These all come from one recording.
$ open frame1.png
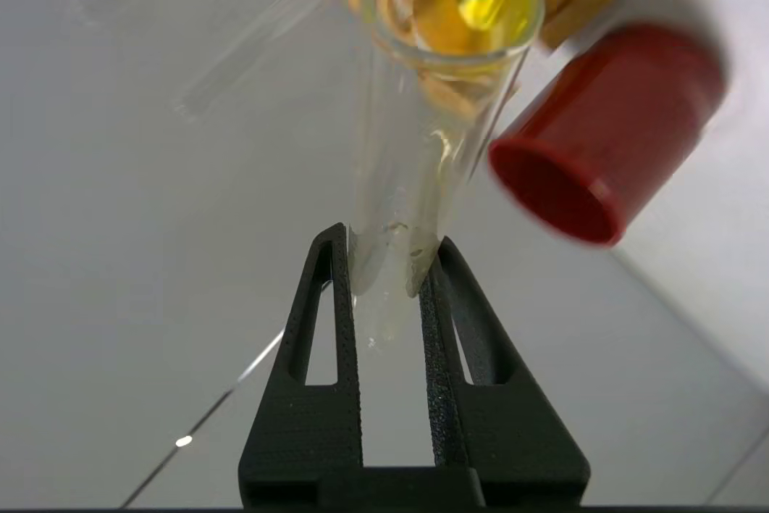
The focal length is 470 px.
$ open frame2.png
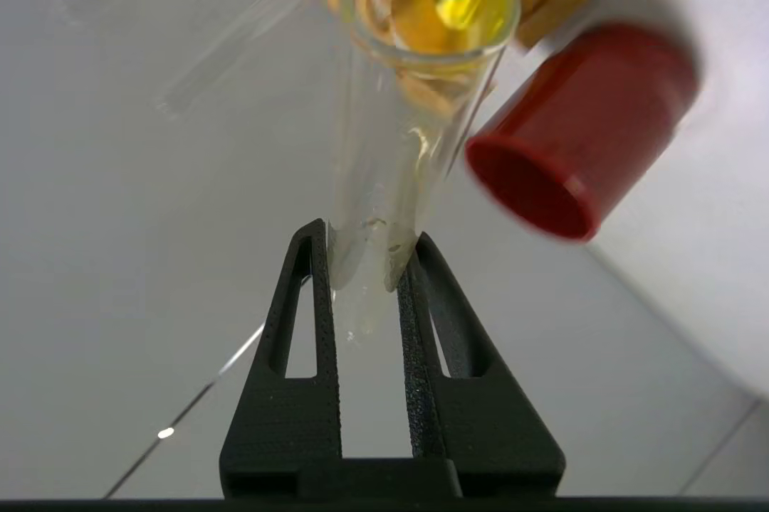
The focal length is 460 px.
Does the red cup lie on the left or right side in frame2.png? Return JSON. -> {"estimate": "right"}
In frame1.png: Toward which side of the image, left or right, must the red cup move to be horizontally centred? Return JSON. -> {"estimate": "left"}
